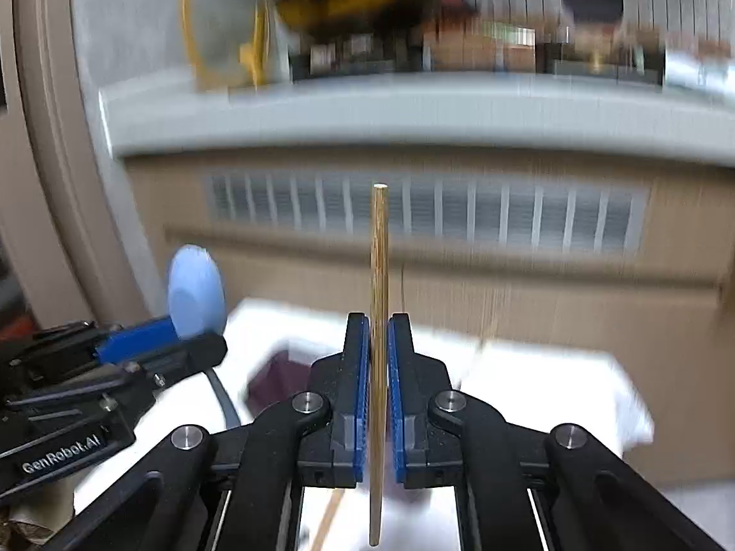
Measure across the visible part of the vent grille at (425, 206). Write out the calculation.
Physical span ≈ 8.0 cm
Endpoints: (423, 238), (428, 172)
Span in the image = √((428 - 423)² + (238 - 172)²) = 66 px
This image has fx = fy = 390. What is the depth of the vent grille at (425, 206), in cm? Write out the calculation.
Distance = focal length · physical span / span in the image = 390 · 8.0 / 66 = 47.3 cm
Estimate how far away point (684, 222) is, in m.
0.346
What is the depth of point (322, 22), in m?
0.568
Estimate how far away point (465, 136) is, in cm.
37.7
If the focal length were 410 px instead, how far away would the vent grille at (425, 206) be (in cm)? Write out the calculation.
Distance = focal length · physical span / span in the image = 410 · 8.0 / 66 = 49.7 cm
